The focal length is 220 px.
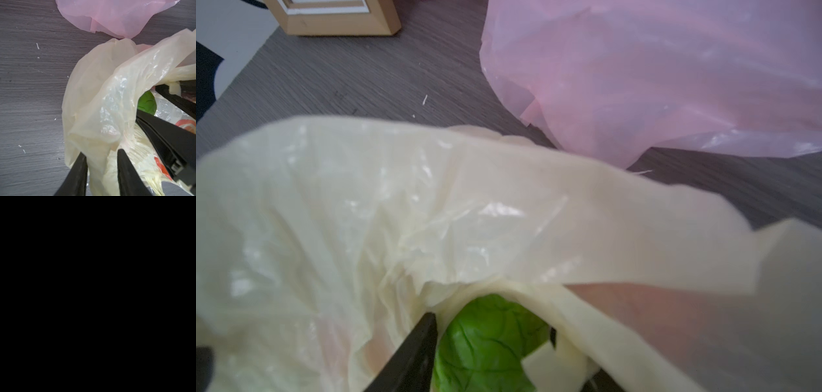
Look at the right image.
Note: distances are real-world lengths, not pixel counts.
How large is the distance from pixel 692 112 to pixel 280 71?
393 millimetres

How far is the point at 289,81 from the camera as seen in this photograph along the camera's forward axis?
9.84 inches

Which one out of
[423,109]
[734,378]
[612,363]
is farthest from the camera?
[423,109]

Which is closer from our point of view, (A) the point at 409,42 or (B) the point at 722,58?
(B) the point at 722,58

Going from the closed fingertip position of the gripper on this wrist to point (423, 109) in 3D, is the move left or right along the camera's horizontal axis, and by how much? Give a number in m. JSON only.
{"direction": "left", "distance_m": 0.071}

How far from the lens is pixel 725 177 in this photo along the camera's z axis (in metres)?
0.139

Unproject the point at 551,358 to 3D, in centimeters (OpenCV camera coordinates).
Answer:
(1.8, 5.4, 7.9)

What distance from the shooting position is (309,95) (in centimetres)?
23.7

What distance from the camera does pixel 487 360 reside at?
0.276 feet

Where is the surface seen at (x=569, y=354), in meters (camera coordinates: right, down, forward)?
(0.023, 0.049, 0.073)

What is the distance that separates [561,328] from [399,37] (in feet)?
0.912

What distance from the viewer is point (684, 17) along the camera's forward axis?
75 mm

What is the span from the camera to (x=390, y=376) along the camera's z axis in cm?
6.2

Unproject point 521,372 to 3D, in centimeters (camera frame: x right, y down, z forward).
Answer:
(0.8, 6.2, 8.3)

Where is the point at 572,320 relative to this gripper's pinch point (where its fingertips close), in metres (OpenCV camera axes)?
(0.027, -0.007, -0.012)

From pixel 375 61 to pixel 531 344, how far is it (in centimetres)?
27.3

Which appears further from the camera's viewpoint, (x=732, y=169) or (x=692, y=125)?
(x=732, y=169)

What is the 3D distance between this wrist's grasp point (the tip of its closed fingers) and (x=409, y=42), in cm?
25.3

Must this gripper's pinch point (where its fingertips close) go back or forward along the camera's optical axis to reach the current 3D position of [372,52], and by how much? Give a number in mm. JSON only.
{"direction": "forward", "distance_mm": 136}

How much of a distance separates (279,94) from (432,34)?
0.626 feet

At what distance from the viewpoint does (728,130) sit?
9.2 cm

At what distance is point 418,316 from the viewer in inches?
4.36

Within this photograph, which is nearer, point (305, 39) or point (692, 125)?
point (692, 125)

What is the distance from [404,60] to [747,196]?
29.1 centimetres

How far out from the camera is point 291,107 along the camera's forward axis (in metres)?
0.239

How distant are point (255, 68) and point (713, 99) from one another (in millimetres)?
444

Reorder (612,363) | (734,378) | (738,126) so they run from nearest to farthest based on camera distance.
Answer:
(612,363), (738,126), (734,378)
